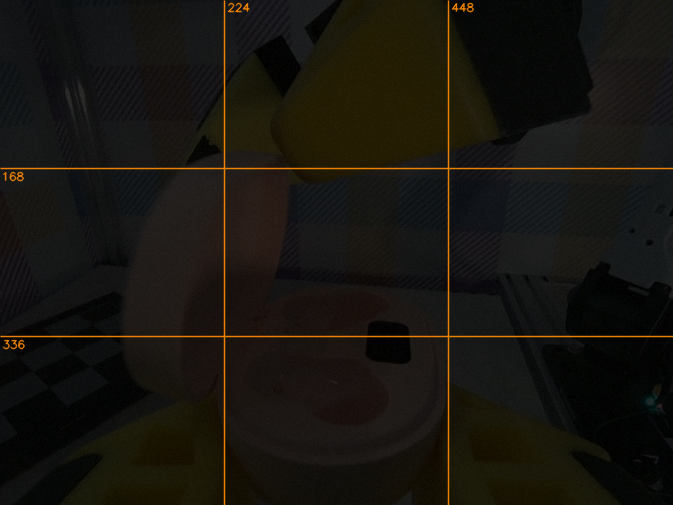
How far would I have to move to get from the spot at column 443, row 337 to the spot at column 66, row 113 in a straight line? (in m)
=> 0.715m
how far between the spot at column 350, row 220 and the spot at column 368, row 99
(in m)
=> 0.659m
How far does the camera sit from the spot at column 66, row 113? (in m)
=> 0.702m
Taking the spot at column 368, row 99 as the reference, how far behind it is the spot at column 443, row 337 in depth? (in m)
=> 0.476m
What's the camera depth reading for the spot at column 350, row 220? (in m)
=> 0.730m
